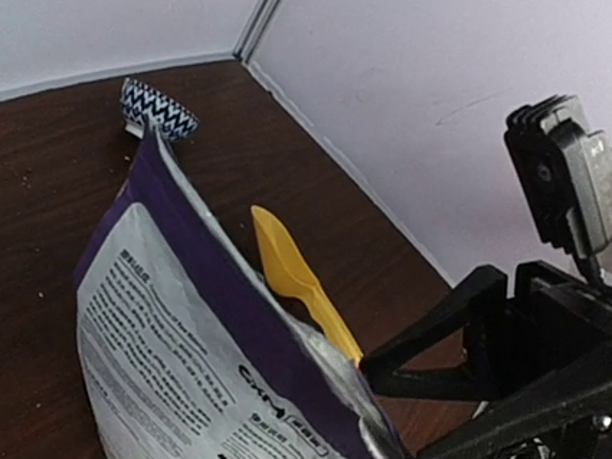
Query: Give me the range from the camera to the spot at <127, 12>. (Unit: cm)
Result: 63.4
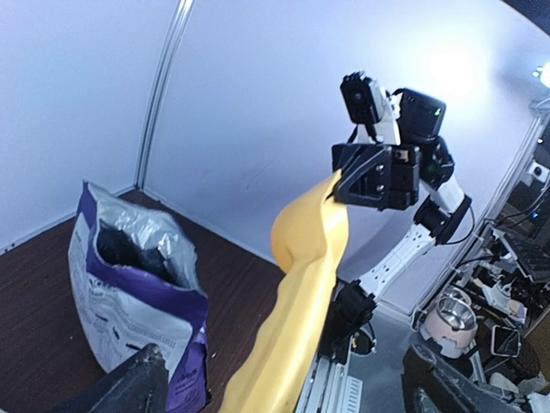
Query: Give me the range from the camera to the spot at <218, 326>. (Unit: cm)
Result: 56.4
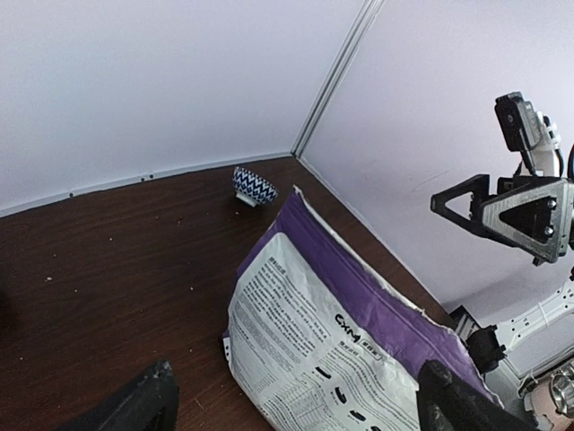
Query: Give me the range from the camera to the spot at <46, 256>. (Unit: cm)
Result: 39.5
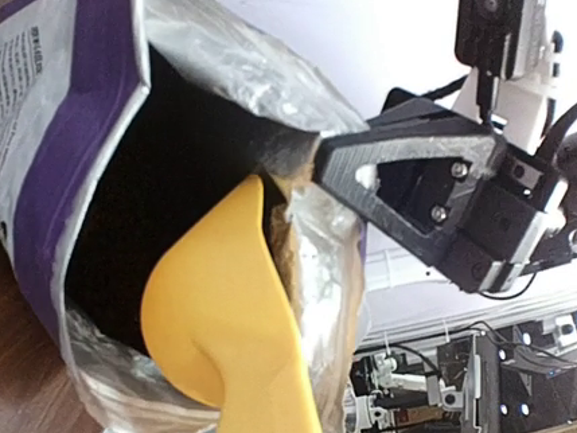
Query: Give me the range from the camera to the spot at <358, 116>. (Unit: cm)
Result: 16.3
